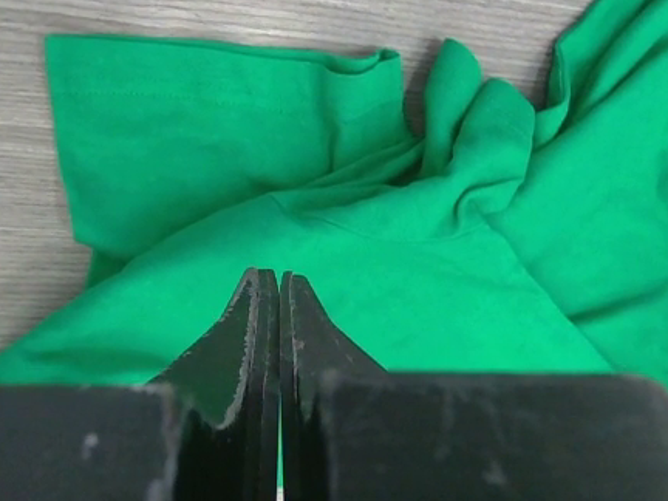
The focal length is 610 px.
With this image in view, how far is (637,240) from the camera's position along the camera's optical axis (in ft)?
1.126

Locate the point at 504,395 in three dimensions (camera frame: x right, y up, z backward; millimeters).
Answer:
(10, -8, -35)

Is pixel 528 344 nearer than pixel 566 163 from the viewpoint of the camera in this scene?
No

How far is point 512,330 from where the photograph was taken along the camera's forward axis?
30.8 centimetres

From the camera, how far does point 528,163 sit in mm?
275

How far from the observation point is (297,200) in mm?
249

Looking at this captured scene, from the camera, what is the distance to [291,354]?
0.091 metres

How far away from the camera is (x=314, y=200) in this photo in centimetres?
25.3

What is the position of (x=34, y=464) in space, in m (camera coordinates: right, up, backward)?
(-0.015, -0.011, -0.031)

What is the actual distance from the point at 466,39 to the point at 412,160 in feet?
0.225

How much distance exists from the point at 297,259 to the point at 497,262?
0.099 meters

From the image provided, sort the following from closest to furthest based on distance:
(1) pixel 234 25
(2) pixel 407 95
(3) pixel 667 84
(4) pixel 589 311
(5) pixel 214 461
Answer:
(5) pixel 214 461 < (1) pixel 234 25 < (2) pixel 407 95 < (3) pixel 667 84 < (4) pixel 589 311

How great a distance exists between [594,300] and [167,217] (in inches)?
9.20

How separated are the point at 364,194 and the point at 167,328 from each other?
98 mm

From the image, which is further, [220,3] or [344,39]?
[344,39]

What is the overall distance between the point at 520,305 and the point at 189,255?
16.4cm

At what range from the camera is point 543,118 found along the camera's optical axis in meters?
0.286

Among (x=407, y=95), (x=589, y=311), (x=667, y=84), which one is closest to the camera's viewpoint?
(x=407, y=95)

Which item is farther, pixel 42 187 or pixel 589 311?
pixel 589 311

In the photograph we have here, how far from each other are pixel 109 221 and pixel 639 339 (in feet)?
0.953

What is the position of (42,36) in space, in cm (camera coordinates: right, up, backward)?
(-11.5, 8.5, -22.7)

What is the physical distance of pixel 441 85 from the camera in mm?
267

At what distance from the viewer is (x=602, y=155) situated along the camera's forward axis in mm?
301
